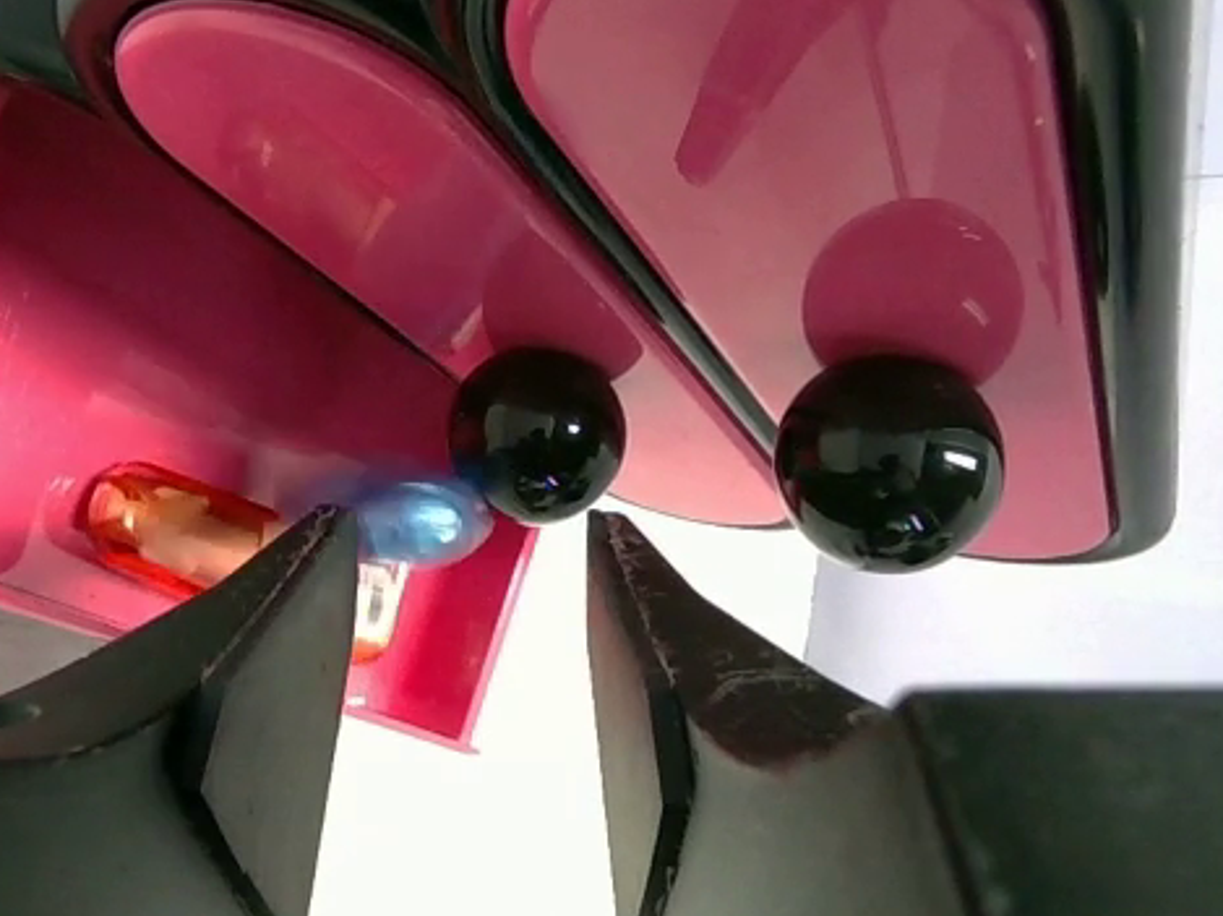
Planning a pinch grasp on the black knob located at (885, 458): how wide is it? Best guess: 30 mm.
